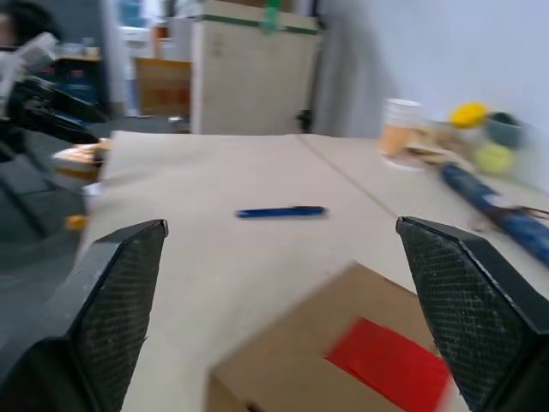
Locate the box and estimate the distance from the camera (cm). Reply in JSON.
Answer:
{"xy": [300, 360], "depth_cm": 17.8}

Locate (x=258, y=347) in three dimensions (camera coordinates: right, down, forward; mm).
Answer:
(-6, 78, 183)

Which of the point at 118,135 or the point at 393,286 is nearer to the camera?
the point at 393,286

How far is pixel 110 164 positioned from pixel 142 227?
1.580 feet

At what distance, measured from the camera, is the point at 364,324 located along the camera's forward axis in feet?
0.685

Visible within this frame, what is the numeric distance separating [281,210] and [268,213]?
19 millimetres

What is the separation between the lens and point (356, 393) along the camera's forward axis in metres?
0.162

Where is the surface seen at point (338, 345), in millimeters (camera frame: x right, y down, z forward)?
(38, 80, 190)

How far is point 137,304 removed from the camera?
3.12 inches

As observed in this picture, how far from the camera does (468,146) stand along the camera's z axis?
0.730 m

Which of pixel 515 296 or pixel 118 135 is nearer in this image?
pixel 515 296

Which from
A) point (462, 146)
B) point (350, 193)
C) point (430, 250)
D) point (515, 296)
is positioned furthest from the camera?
point (462, 146)

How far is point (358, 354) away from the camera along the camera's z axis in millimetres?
186

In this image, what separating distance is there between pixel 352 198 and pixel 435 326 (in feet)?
1.413

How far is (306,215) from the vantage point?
440 mm

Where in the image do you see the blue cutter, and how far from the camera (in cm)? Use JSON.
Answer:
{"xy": [280, 211], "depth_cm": 43.2}

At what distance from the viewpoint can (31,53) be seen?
37.4 cm

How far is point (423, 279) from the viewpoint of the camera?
3.50 inches

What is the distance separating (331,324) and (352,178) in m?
0.402
